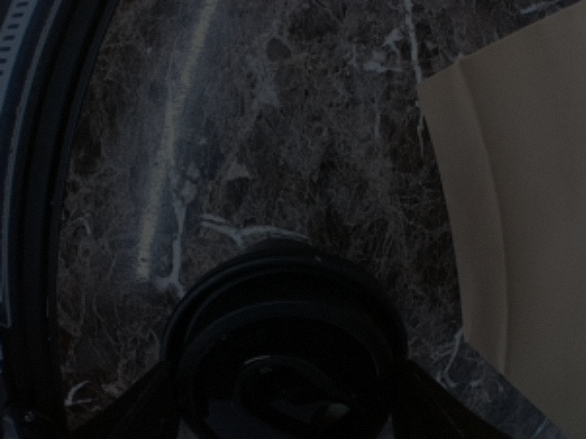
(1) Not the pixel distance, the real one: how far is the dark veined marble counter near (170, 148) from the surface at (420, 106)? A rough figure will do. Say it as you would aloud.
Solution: one hundred seventy-one millimetres
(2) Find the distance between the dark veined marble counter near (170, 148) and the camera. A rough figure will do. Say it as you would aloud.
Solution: one hundred ninety millimetres
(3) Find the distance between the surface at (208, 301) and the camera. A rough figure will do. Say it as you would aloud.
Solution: ninety millimetres
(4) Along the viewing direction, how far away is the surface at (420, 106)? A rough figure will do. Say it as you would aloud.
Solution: one hundred ninety-seven millimetres
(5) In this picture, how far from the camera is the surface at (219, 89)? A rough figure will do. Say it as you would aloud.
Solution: one hundred eighty-seven millimetres
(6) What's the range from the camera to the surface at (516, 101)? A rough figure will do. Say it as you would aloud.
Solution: one hundred ten millimetres
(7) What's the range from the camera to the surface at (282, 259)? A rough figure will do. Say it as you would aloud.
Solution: ninety-one millimetres
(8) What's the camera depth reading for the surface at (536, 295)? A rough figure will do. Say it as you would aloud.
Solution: one hundred thirty millimetres
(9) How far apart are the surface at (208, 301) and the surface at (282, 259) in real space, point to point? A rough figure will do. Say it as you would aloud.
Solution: twenty-six millimetres
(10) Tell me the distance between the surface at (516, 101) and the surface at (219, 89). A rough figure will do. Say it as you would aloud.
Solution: one hundred sixty-nine millimetres
